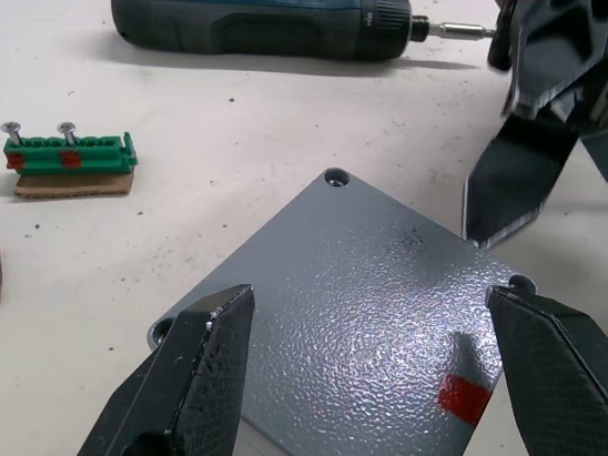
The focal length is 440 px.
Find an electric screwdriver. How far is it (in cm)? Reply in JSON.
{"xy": [370, 30], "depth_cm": 25.6}
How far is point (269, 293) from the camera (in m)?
0.110
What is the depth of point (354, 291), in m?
0.111
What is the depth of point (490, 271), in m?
0.116
